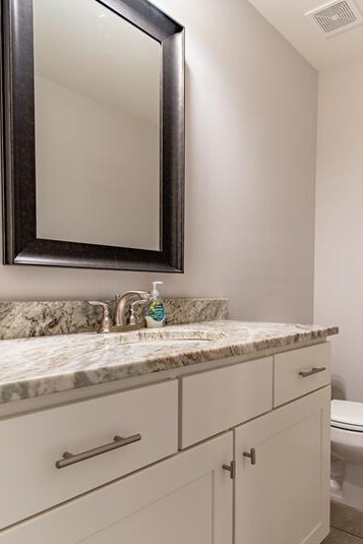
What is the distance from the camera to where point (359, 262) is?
2.29 meters

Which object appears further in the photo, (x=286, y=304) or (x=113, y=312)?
(x=286, y=304)

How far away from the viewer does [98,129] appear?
4.52 feet

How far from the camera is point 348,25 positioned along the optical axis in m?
2.10

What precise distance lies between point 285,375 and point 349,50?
2068mm

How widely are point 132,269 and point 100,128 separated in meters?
0.46

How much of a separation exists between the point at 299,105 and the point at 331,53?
34 cm

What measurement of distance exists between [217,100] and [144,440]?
1.54 metres

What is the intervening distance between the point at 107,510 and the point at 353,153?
7.66 feet

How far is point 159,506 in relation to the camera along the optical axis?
2.52ft

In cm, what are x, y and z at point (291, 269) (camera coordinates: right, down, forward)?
(65, -1, 227)

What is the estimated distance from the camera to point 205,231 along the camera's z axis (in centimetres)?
176

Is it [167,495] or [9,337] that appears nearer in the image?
[167,495]

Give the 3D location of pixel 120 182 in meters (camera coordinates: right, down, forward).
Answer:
(-0.20, -0.30, 1.43)

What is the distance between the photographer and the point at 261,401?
1.04 m

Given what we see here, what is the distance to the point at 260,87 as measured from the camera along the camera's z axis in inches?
81.9

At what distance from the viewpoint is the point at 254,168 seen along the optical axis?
2026 mm

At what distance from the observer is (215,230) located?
1802mm

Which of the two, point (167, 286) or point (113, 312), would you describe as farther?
point (167, 286)

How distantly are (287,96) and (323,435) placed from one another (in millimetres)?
1832

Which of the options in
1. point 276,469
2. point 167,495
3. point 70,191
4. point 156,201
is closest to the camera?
point 167,495

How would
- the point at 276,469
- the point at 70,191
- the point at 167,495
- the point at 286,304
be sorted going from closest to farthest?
1. the point at 167,495
2. the point at 276,469
3. the point at 70,191
4. the point at 286,304

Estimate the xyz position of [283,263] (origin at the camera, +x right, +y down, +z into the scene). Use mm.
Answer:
(584, -40, 2209)
